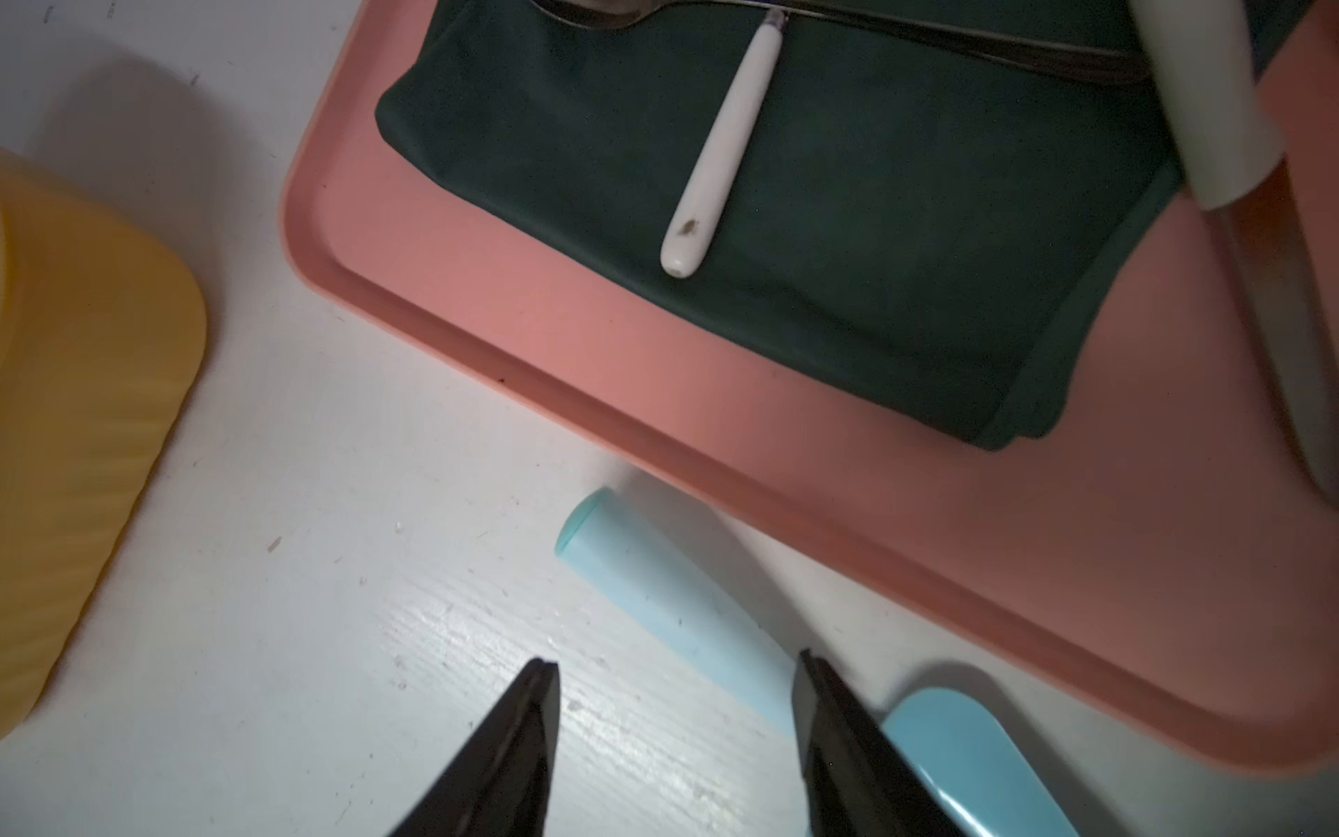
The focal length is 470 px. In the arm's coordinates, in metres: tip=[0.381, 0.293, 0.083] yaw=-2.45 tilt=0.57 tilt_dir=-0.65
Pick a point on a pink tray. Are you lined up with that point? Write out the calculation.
Pink tray: at (1127, 550)
Spot straight below the gripper: (696, 610)
Offset right in the picture ≈ 0.129 m
Offset up in the picture ≈ 0.018 m
Picture right, in the arm's axes = (cos(yaw), sin(yaw)) = (cos(-2.45), sin(-2.45)) = (-0.770, -0.638)
Picture up, in the arm's axes = (-sin(yaw), cos(yaw)) = (0.638, -0.770)
Move = offset right × picture right + offset up × picture up = 0.129 × (-0.770, -0.638) + 0.018 × (0.638, -0.770) = (-0.088, -0.096) m
New position = tip + move = (0.381, 0.293) + (-0.088, -0.096) = (0.293, 0.197) m
Length of the move = √((-0.088)² + (-0.096)²) = 0.130 m
Lined up (within 0.02 m)? 0.130 ≥ 0.02, so no
